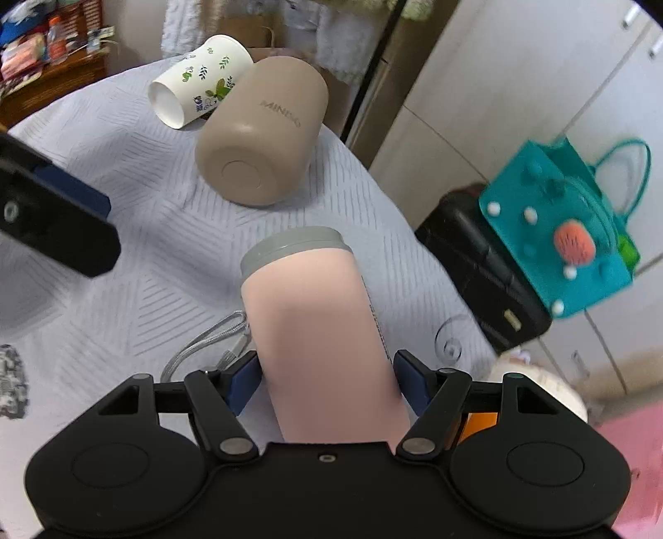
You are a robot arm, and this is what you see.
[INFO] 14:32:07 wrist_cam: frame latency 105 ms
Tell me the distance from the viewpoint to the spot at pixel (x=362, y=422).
Approx. 10.7 centimeters.
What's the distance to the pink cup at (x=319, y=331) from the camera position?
Approx. 11.5 centimeters.
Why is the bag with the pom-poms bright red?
It's actually teal, not red.
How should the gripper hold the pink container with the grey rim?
Gently, around the sides of its body.
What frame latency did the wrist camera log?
The log shows a frame latency of 105 ms.
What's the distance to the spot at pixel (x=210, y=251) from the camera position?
Approx. 19.3 centimeters.
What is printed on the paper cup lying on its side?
Green leaves
